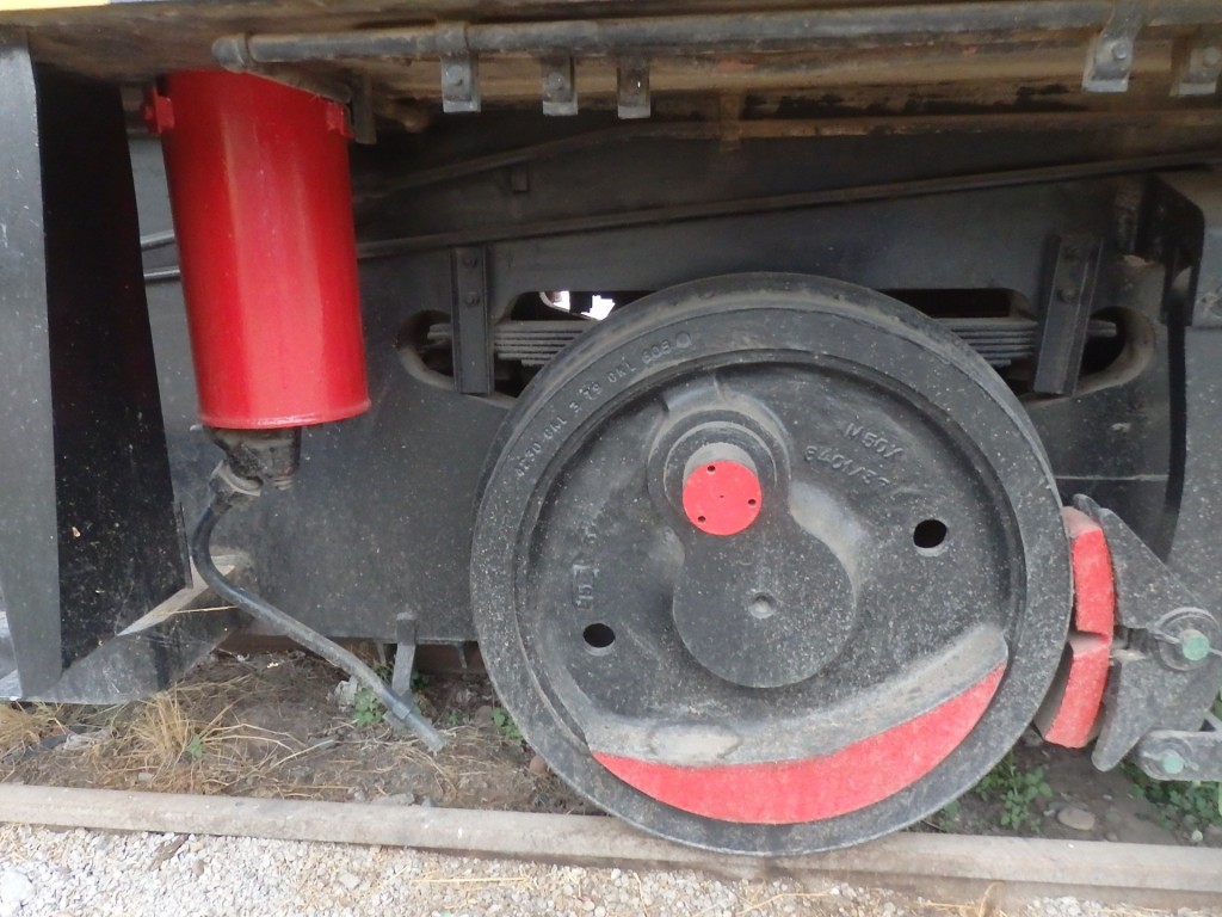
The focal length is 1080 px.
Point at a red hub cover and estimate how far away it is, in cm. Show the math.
Location: (722, 498)
Edge pixels: (683, 499), (761, 496)
Apparent size = sqrt((761 - 683)^2 + (499 - 496)^2) = 78 px
Actual size: about 11.7 cm
Depth = focal length * actual size / apparent size = 1080 * 11.7 / 78 = 162.0 cm
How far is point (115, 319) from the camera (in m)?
1.699
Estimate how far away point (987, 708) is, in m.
1.795
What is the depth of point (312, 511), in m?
2.131
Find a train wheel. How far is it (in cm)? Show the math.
Location: (770, 564)
Edge pixels: (476, 519), (1068, 613)
Apparent size = sqrt((1068 - 476)^2 + (613 - 519)^2) = 599 px
Actual size: about 98.3 cm
Depth = focal length * actual size / apparent size = 1080 * 98.3 / 599 = 177.2 cm
